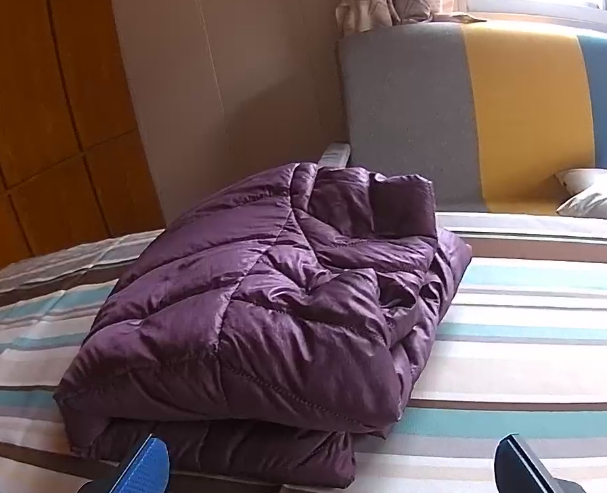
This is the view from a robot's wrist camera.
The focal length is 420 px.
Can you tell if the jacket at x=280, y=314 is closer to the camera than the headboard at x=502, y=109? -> Yes
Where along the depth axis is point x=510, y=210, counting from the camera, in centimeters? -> Approximately 101.4 cm
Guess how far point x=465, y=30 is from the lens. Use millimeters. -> Approximately 1080 mm
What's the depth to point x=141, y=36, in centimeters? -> Approximately 158.7 cm
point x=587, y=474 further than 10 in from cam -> No
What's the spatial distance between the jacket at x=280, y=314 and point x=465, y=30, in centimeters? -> Approximately 124.4 cm
